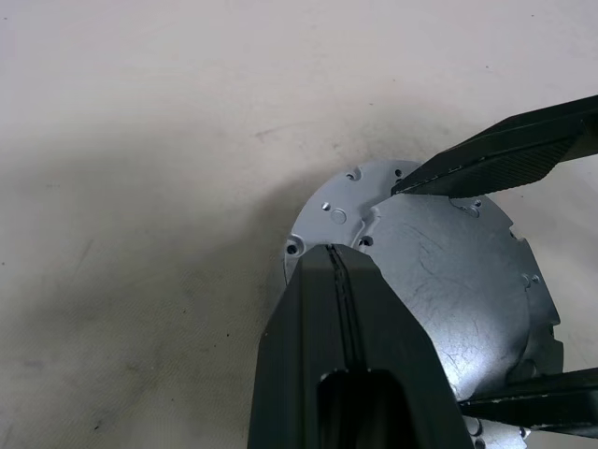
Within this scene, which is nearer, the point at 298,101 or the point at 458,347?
the point at 458,347

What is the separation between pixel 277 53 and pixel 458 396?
163mm

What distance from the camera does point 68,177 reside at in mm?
120

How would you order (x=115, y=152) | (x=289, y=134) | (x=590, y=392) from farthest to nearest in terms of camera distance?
(x=289, y=134) > (x=115, y=152) > (x=590, y=392)

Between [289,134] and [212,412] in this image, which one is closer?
[212,412]

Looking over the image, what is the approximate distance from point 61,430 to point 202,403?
35 millimetres

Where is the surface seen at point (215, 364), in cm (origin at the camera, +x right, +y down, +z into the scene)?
(-2.5, 4.1, 11.0)

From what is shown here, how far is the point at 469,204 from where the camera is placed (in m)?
0.125

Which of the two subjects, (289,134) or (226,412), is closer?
(226,412)

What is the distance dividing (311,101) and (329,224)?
0.085m

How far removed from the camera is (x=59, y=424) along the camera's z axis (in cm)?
9.2

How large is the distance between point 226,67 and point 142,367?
0.127 meters

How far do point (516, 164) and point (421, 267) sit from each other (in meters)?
0.044

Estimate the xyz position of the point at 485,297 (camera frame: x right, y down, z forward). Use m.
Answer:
(0.055, 0.021, 0.108)

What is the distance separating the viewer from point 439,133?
0.192 m

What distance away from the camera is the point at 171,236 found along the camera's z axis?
0.123m

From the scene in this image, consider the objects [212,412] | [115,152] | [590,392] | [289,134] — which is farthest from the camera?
[289,134]

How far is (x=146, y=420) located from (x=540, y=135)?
137 millimetres

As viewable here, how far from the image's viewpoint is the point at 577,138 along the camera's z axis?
0.104 meters

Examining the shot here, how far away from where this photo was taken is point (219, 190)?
5.35 inches

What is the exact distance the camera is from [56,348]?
0.099 meters

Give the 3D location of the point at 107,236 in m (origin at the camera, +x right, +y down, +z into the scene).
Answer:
(-0.061, 0.003, 0.116)

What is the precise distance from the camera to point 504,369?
0.326ft
